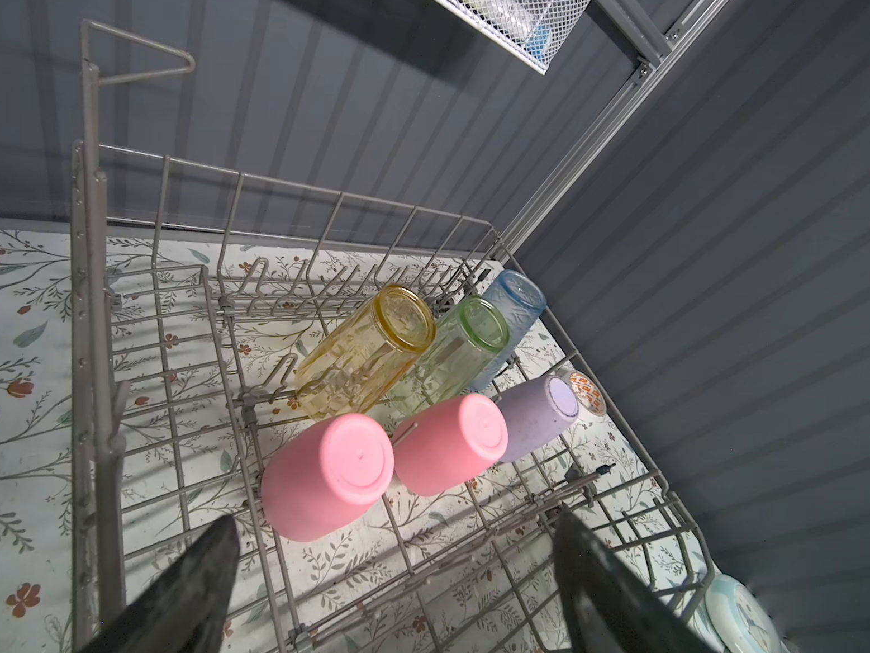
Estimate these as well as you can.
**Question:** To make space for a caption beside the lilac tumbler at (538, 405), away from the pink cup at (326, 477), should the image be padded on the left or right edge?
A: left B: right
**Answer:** B

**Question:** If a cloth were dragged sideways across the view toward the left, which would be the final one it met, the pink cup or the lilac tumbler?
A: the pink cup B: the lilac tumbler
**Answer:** A

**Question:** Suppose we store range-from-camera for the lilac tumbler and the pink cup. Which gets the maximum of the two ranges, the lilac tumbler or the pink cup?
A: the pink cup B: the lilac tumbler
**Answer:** B

